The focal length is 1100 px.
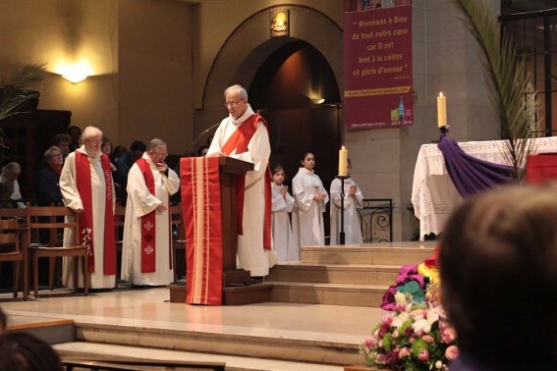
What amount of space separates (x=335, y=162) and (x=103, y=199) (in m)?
7.46

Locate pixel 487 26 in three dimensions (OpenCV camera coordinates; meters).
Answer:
(0.88, -0.67, 4.61)

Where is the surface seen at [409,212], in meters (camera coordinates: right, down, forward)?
(1.84, 0.38, 15.49)

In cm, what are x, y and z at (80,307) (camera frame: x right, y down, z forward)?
(-171, 106, 962)

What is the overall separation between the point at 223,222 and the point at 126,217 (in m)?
3.18

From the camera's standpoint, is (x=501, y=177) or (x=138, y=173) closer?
(x=501, y=177)

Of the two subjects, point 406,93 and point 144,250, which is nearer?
point 144,250

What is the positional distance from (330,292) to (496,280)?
819 centimetres

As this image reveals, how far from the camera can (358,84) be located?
1581 cm

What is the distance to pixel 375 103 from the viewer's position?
15.6 m

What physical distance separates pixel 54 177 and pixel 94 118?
6346 mm

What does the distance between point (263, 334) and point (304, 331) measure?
322 mm

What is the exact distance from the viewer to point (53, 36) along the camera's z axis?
19140 millimetres

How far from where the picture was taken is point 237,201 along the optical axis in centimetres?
972

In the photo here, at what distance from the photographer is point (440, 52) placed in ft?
51.0

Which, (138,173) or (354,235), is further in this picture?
(354,235)

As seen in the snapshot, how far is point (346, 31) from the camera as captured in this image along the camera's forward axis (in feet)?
52.1

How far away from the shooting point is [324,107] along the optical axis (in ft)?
63.6

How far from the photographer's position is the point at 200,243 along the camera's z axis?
951cm

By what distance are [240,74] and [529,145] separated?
14.4m

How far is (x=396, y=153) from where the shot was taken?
1530cm

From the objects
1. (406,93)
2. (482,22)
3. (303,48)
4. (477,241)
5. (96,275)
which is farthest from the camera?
(303,48)

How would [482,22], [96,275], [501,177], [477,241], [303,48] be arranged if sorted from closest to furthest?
[477,241] → [482,22] → [501,177] → [96,275] → [303,48]
